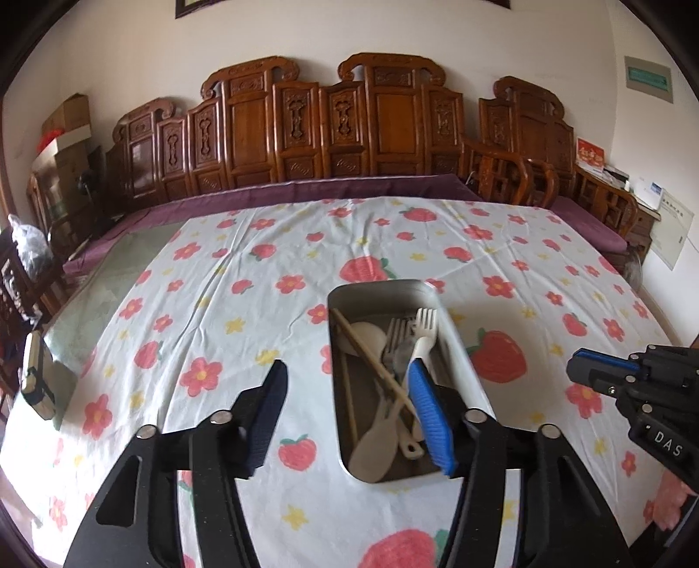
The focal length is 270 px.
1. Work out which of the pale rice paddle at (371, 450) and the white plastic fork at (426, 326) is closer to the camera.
the pale rice paddle
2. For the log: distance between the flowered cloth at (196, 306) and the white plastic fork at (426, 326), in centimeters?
32.0 centimeters
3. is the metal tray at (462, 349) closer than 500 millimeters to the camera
yes
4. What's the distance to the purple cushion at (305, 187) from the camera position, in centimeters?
103.5 centimeters
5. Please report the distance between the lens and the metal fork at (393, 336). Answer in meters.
0.286 meters
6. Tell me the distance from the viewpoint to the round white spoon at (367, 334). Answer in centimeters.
28.2 centimeters
